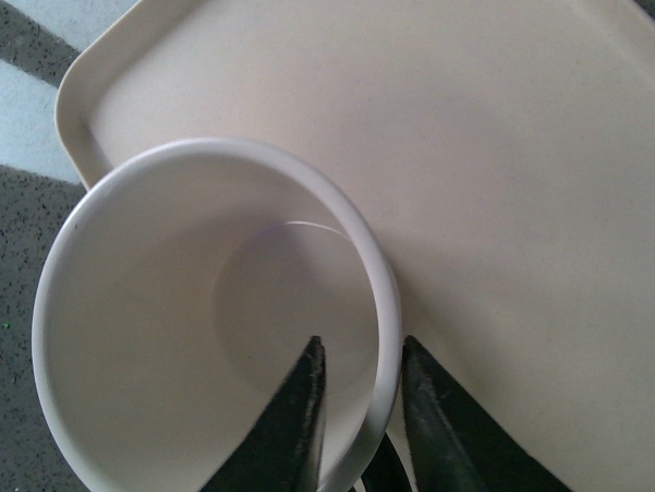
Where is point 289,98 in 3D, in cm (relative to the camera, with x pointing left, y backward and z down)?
(1.7, -19.3, -6.5)

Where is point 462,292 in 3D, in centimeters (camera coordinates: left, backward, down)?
(-5.3, -17.1, 1.8)

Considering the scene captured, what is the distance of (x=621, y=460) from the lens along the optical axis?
6.07 inches

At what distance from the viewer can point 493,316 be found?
6.60 inches

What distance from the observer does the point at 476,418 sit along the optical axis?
0.236ft

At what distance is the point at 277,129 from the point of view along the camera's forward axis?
19.3 cm

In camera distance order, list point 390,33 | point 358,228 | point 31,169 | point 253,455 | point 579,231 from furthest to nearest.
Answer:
point 31,169
point 390,33
point 579,231
point 358,228
point 253,455

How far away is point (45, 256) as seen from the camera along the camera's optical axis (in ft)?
0.701

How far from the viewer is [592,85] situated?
0.552 feet

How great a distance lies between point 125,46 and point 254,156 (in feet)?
0.513

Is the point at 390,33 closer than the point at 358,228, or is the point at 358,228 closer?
the point at 358,228

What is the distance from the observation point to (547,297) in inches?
6.47

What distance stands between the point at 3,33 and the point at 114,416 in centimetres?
22.9

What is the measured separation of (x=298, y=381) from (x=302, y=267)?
10.4 cm

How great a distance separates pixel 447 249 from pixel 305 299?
2.41 inches

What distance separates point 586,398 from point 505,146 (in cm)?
10.0

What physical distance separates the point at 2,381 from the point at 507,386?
0.772 ft

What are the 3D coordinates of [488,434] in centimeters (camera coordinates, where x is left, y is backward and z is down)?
(-2.6, -6.8, 3.0)

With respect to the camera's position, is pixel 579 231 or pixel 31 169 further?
pixel 31 169

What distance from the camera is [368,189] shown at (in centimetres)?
18.2

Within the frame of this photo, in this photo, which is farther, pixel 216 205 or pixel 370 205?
pixel 370 205

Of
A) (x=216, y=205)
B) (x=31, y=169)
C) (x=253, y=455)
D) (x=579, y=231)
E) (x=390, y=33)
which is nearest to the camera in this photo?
(x=253, y=455)

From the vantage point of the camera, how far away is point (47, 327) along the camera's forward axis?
0.108 metres
